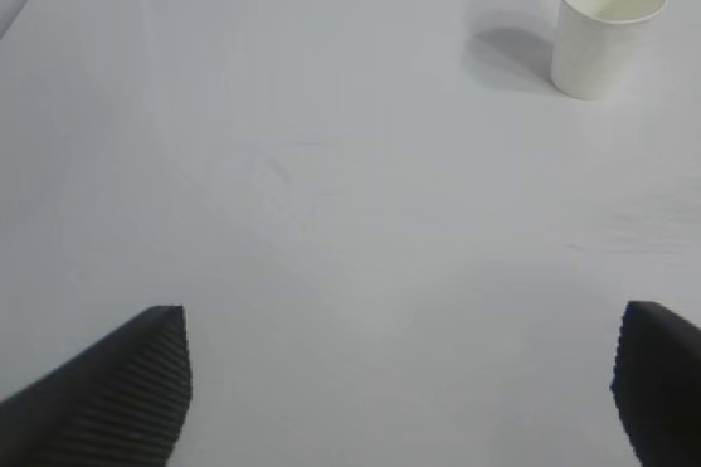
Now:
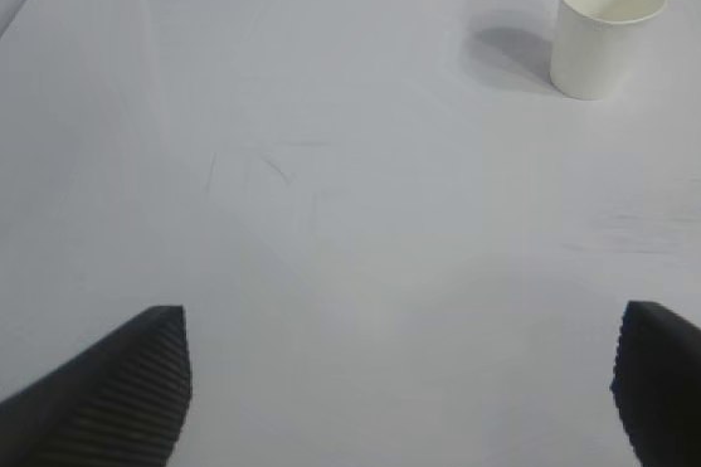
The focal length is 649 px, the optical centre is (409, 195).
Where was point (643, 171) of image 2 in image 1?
[644, 172]
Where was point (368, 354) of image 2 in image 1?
[367, 354]
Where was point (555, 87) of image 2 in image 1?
[556, 87]
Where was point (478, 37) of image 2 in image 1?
[479, 37]
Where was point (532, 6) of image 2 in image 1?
[533, 6]
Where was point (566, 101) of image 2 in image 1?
[567, 101]
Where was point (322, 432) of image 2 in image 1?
[322, 432]
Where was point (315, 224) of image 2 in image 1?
[315, 224]
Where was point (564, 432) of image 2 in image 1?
[564, 433]
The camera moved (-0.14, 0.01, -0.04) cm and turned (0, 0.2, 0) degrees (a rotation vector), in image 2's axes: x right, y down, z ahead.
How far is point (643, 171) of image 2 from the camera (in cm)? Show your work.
In image 1: (644, 172)
Lens distortion: small
Without the rotation = (644, 172) rotated by (0, -0.2, 0) degrees = (641, 172)
Shift in x = 641 - 643 = -2 px, too small to triangulate
Estimated depth: about 46.5 cm
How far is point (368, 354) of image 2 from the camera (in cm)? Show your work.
In image 1: (367, 354)
Lens distortion: small
Without the rotation = (367, 354) rotated by (0, -0.2, 0) degrees = (365, 354)
Shift in x = 365 - 368 = -3 px, too small to triangulate
Estimated depth: about 37.8 cm
